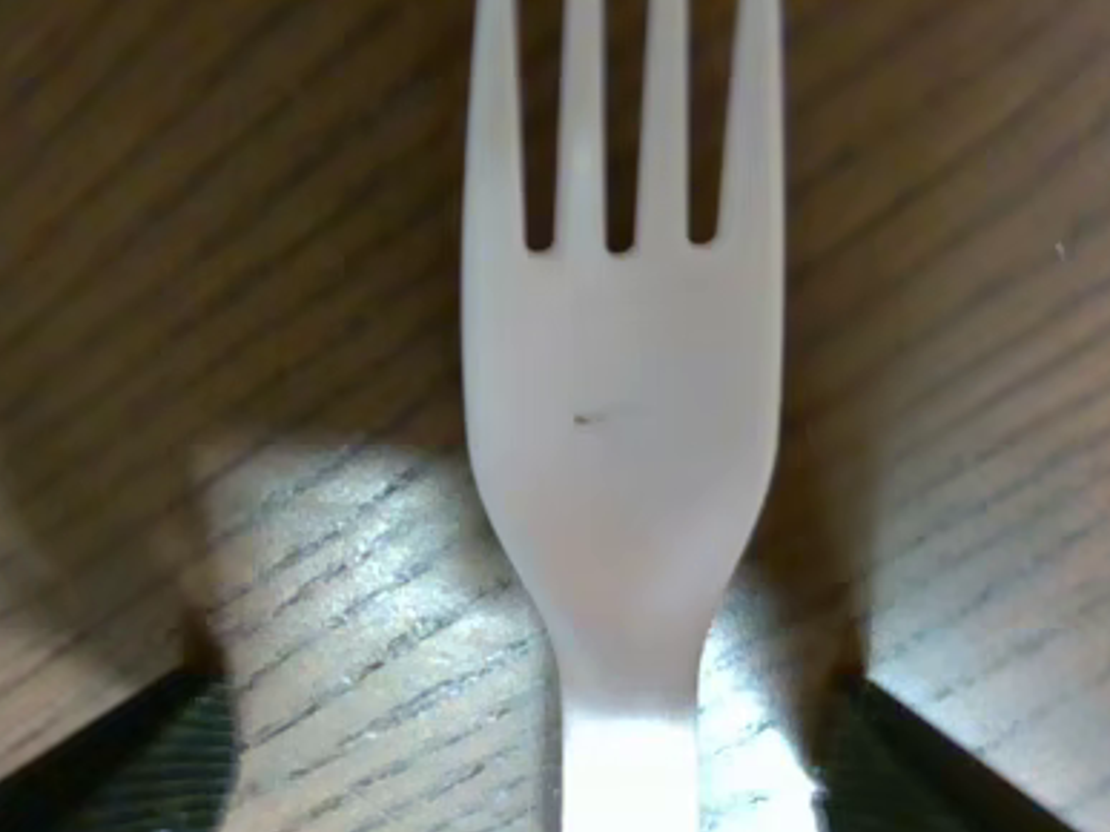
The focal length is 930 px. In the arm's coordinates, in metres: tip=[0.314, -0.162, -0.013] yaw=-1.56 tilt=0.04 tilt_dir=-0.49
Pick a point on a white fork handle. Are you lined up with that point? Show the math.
White fork handle: pixel (632, 758)
Where the gripper would land: (517, 734)
Offset right in the image ≈ 0.011 m
Offset up in the image ≈ 0.004 m
Image right, in the arm's axes = (cos(yaw), sin(yaw)) = (cos(-1.56), sin(-1.56)) = (0.011, -1.000)
Image up, in the arm's axes = (-sin(yaw), cos(yaw)) = (1.000, 0.011)
Move = offset right · image right + offset up · image up = 0.011 · (0.011, -1.000) + 0.004 · (1.000, 0.011) = (0.004, -0.011) m
Goal = tip + move = (0.314, -0.162) + (0.004, -0.011) = (0.318, -0.173) m
Distance to move = √(0.004² + (-0.011)²) = 0.012 m
Lined up (within 0.02 m)? 0.012 < 0.02, so yes
